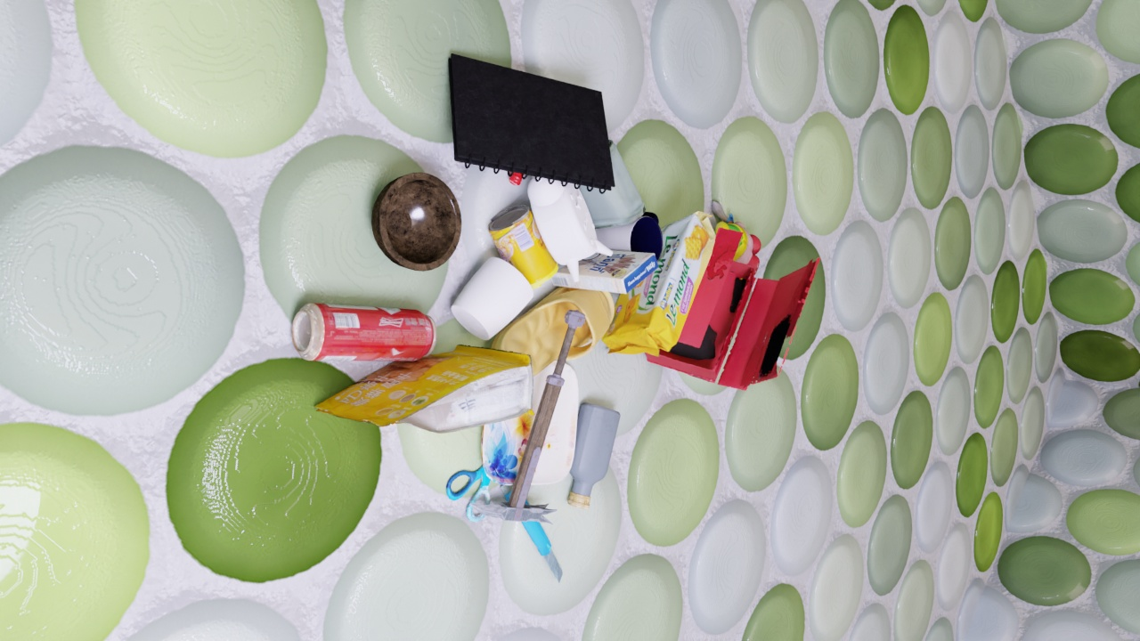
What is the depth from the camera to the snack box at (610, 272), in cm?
121.2
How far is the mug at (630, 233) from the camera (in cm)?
128.7
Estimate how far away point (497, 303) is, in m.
1.087
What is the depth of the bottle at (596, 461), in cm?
129.7
